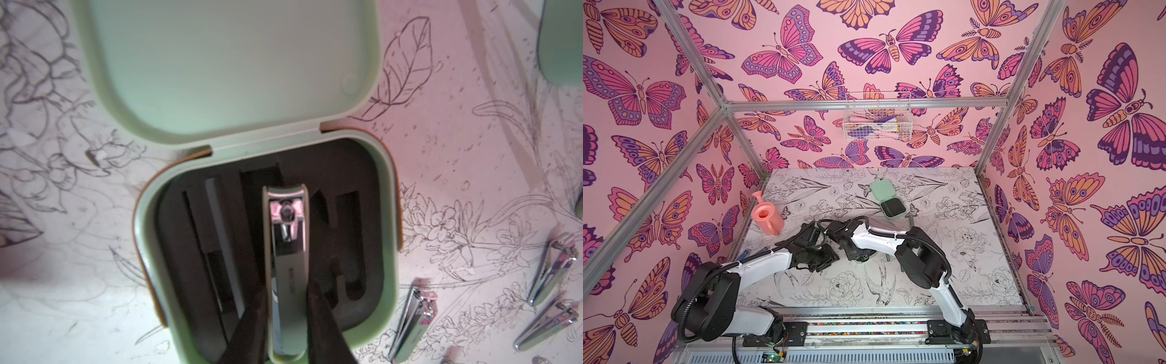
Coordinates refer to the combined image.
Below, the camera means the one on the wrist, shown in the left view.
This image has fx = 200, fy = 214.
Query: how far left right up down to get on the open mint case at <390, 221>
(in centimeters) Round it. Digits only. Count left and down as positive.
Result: -5, -3
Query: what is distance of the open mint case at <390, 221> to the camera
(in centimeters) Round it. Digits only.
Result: 10
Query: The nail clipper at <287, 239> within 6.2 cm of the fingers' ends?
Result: Yep.
